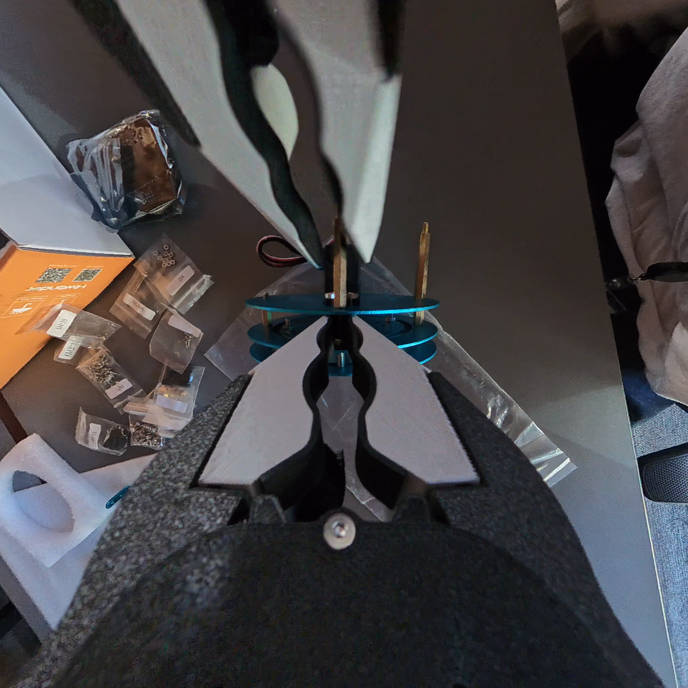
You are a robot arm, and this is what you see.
Comparing the dark table @ (484, 149) with the point at (302, 370), the nearer to the camera is the point at (302, 370).
In this image, the depth of the orange box @ (33, 297) is roughly 21.4 cm.
The distance from the camera to the point at (23, 232) is 18.0 cm.
Of the pair the point at (605, 464) and the point at (409, 416), the one farther out is the point at (605, 464).
From the lens, the point at (169, 3) is about 7.3 cm away.
